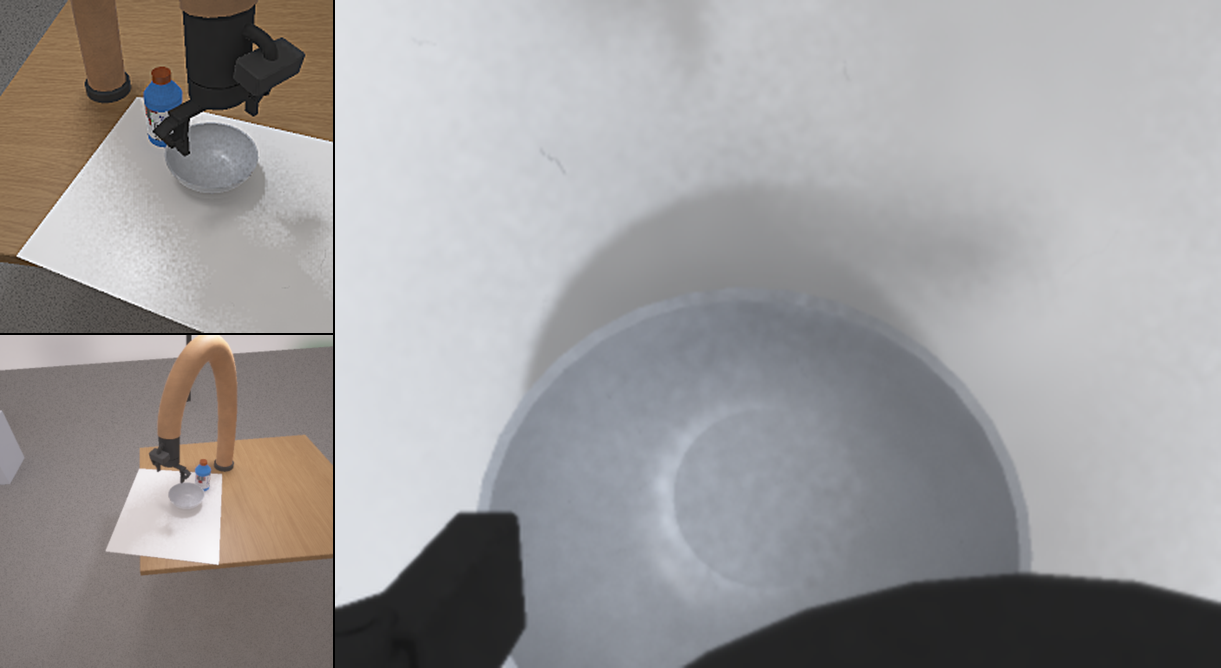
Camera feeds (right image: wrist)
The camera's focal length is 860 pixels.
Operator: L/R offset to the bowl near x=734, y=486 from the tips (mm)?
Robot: 41 mm to the left
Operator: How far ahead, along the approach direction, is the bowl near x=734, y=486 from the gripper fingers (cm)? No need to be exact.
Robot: approx. 14 cm
